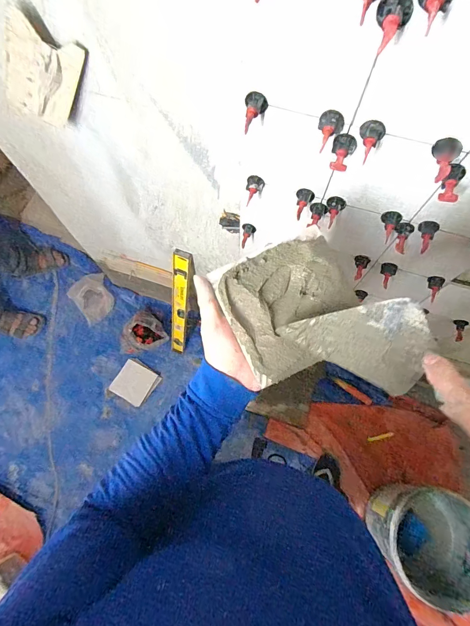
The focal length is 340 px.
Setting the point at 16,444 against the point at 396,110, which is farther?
the point at 16,444

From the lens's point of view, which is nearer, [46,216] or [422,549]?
[422,549]

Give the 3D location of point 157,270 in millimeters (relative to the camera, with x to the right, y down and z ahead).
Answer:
(-290, -158, 1261)

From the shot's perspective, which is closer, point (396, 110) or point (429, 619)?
point (396, 110)

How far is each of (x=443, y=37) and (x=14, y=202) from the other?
2.087m

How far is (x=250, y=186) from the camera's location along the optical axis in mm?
589

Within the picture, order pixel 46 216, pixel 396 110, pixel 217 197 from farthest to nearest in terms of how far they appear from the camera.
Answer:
pixel 46 216 > pixel 217 197 > pixel 396 110

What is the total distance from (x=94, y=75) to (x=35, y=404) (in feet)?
4.403

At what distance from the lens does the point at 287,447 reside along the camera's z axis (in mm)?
1415

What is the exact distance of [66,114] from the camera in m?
0.587

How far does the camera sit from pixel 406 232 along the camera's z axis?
0.584 m

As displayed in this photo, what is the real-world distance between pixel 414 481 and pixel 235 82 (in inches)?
57.11

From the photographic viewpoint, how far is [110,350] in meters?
1.519

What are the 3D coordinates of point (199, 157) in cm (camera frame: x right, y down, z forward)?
(-6.5, -28.7, 62.3)

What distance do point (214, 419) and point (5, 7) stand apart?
1.966 feet

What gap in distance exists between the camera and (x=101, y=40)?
470 mm

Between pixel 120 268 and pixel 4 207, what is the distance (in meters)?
1.074

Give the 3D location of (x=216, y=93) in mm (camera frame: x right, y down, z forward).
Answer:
(-27, -326, 501)

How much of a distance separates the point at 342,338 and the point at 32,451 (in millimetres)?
1521

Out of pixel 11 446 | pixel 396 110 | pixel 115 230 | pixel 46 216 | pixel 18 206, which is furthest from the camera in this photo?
pixel 18 206

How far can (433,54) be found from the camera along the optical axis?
36.5 cm

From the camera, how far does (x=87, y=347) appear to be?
1517 mm

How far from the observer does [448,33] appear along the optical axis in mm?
347
